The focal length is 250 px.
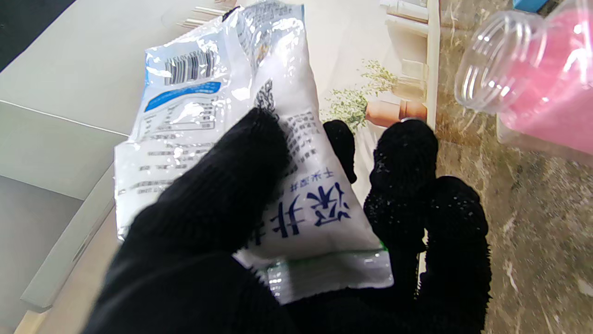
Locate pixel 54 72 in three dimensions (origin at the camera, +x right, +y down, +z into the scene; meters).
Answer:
(-0.655, -0.263, 0.663)

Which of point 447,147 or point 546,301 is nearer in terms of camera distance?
point 546,301

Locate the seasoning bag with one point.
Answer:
(303, 151)

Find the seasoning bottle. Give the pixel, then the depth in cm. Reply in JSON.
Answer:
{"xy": [533, 79], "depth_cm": 11.3}

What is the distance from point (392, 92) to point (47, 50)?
0.97m

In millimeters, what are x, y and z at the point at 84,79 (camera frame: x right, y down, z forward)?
(-570, -243, 661)

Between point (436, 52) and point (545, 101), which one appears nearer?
point (545, 101)

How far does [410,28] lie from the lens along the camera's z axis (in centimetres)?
78.2

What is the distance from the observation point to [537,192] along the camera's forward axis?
0.769 feet

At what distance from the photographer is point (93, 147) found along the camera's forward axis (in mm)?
562

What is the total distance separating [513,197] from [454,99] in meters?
0.26

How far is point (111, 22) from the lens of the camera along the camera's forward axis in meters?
0.76

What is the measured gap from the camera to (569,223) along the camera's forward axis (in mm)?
197

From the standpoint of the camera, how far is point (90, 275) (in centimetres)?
44.8

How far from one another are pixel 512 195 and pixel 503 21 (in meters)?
0.22

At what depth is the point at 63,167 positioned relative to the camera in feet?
1.75

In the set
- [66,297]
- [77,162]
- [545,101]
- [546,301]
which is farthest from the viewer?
[77,162]

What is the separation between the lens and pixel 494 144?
0.32 m

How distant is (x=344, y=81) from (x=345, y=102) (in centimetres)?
7.1
